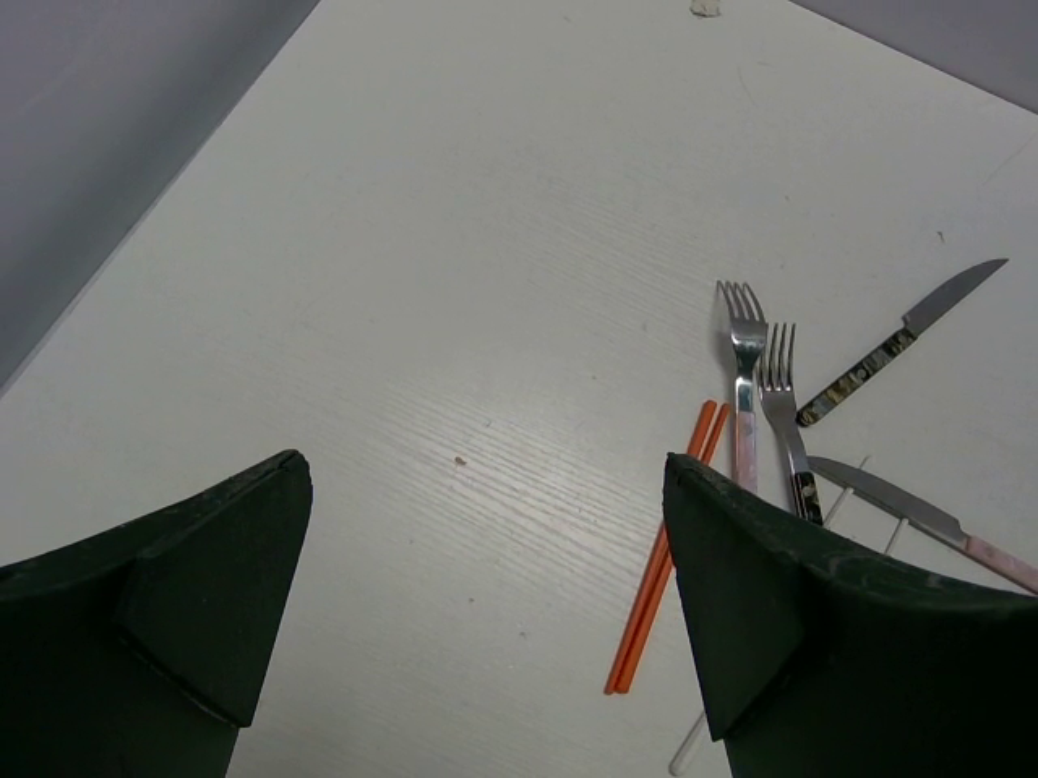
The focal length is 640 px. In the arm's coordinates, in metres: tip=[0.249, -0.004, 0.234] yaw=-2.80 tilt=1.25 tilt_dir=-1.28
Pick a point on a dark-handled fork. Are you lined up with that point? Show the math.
Dark-handled fork: at (776, 363)
Going straight down, the gripper lands at: (433, 563)
Gap right in the picture ≈ 0.220 m
Gap up in the picture ≈ 0.133 m
Picture right, in the arm's axes = (cos(yaw), sin(yaw)) = (cos(-2.80), sin(-2.80)) = (-0.942, -0.335)
Picture up, in the arm's axes = (-sin(yaw), cos(yaw)) = (0.335, -0.942)
Move = gap right × picture right + gap up × picture up = 0.220 × (-0.942, -0.335) + 0.133 × (0.335, -0.942) = (-0.163, -0.199) m
New position = tip + move = (0.249, -0.004) + (-0.163, -0.199) = (0.086, -0.203) m
Length of the move = √((-0.163)² + (-0.199)²) = 0.257 m
Lined up (within 0.02 m)? 0.257 ≥ 0.02, so no
